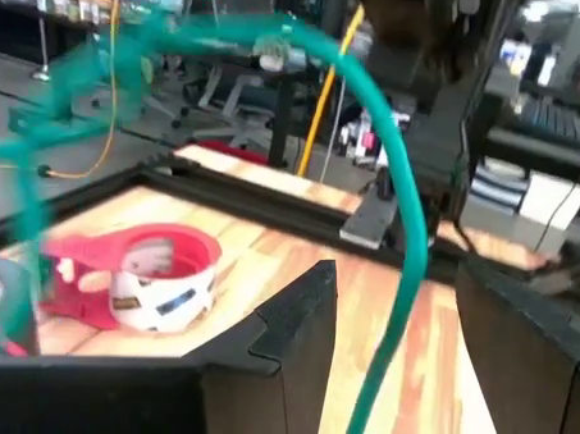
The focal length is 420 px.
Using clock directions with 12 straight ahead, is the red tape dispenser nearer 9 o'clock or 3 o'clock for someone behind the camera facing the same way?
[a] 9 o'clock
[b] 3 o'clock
a

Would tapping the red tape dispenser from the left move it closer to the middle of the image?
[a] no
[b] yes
b

